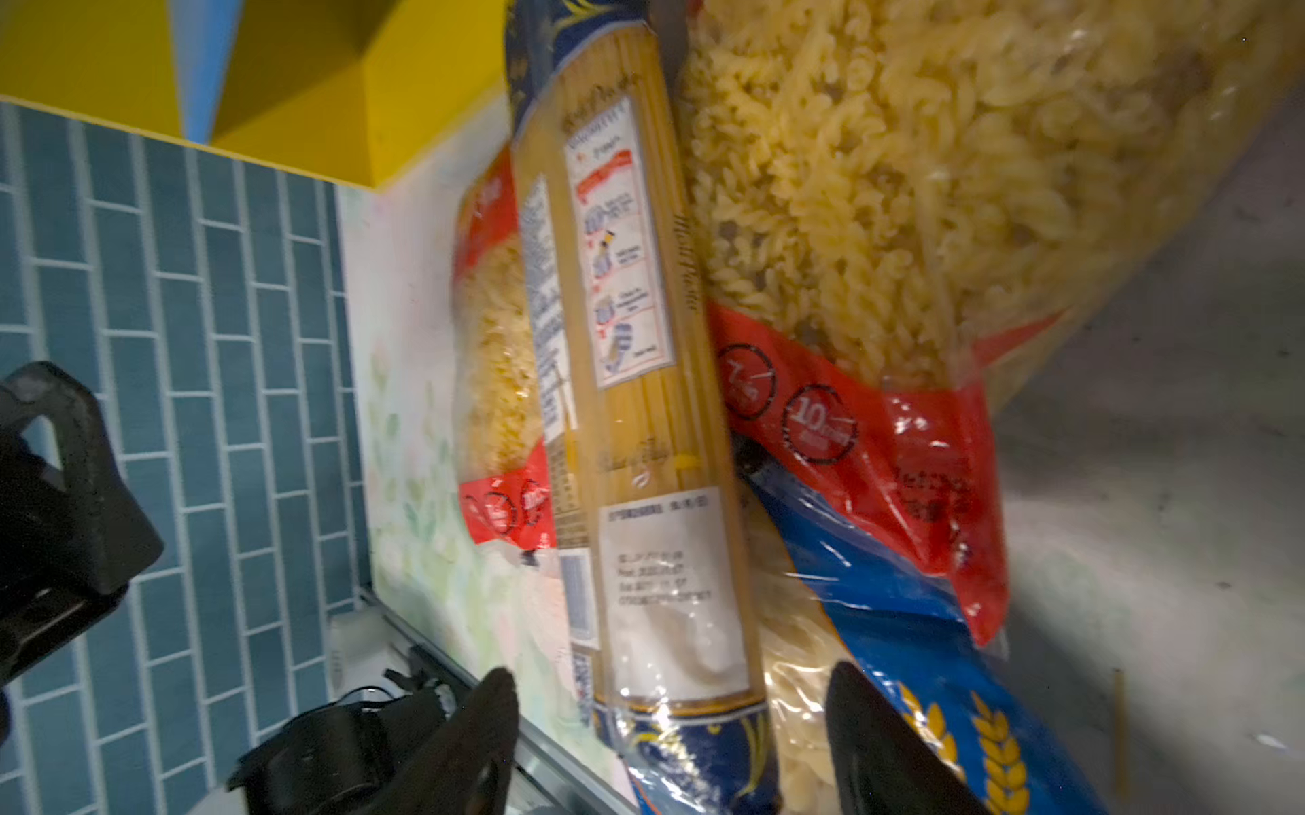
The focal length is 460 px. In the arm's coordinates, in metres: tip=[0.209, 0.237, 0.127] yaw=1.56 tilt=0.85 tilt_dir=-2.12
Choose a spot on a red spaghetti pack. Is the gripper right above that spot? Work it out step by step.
Red spaghetti pack: at (496, 400)
Spot straight below the gripper: (759, 619)
Error right in the picture ≈ -0.155 m
Error up in the picture ≈ 0.051 m
Picture right, in the arm's axes = (cos(yaw), sin(yaw)) = (cos(1.56), sin(1.56)) = (0.011, 1.000)
Picture up, in the arm's axes = (-sin(yaw), cos(yaw)) = (-1.000, 0.011)
Move = error right * picture right + error up * picture up = -0.155 * (0.011, 1.000) + 0.051 * (-1.000, 0.011) = (-0.053, -0.154) m
Goal = tip + move = (0.209, 0.237) + (-0.053, -0.154) = (0.156, 0.083) m
Distance to move = sqrt((-0.053)^2 + (-0.154)^2) = 0.163 m
Lined up (within 0.02 m)? 0.163 >= 0.02, so no
